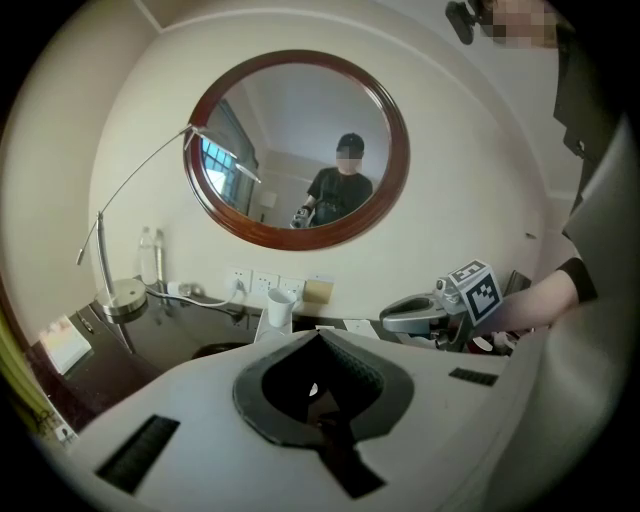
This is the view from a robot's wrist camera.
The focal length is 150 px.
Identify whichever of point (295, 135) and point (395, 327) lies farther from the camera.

point (295, 135)

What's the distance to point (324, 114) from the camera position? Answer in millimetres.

395

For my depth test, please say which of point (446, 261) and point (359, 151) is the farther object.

point (446, 261)

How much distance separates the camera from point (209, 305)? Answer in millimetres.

437

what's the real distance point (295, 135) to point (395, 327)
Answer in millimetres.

560

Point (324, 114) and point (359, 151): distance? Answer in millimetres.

174

